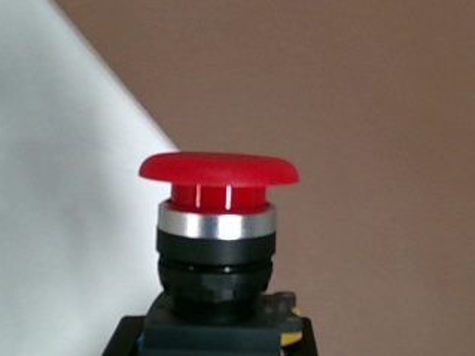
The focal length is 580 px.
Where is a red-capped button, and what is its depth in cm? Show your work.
Pixel: (215, 183)
Edges: (219, 154), (219, 213)
Span in pixels = 213 - 154 = 59 px
Real span ≈ 1.4 cm
Depth = focal length × real span / span in pixels = 580 × 1.4 / 59 = 13.8 cm
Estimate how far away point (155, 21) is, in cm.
50.1
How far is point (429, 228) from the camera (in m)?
0.537
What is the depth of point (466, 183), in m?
0.547
